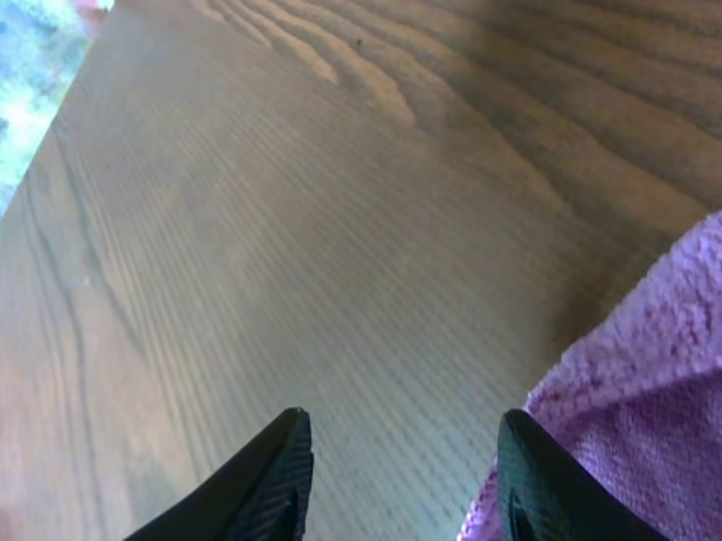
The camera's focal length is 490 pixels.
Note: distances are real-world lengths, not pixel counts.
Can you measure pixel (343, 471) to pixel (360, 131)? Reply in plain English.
A straight line from pixel (343, 471) to pixel (360, 131) would be 134 mm long.
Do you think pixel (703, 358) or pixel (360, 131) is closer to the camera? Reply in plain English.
Measured from the camera, the closer of pixel (703, 358) and pixel (360, 131) is pixel (703, 358).
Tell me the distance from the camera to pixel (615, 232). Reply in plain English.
Along the camera's viewing axis, pixel (615, 232) is 126 mm out.
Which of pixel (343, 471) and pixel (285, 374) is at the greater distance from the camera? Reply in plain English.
Looking at pixel (343, 471) and pixel (285, 374), the one further back is pixel (285, 374).
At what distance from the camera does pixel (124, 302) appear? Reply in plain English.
Relative to the camera, pixel (124, 302) sits at a depth of 315 mm.
